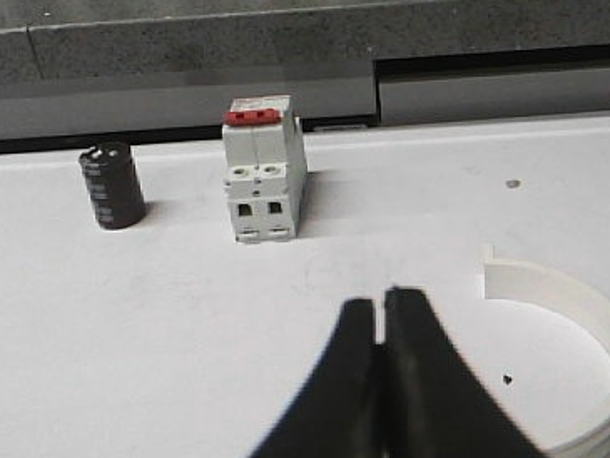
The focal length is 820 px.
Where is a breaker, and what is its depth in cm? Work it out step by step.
Pixel: (259, 131)
Edges: (262, 98), (268, 240)
Span in pixels = sqrt((268 - 262)**2 + (240 - 98)**2) = 142 px
True span ~ 8.3 cm
Distance from the camera = focal length * true span / span in pixels = 820 * 8.3 / 142 = 47.9 cm
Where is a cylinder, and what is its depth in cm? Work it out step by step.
Pixel: (107, 167)
Edges: (101, 143), (125, 225)
Span in pixels = sqrt((125 - 101)**2 + (225 - 143)**2) = 85 px
True span ~ 5.2 cm
Distance from the camera = focal length * true span / span in pixels = 820 * 5.2 / 85 = 50.2 cm
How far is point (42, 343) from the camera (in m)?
0.42
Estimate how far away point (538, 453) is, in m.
0.07
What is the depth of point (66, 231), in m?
0.51
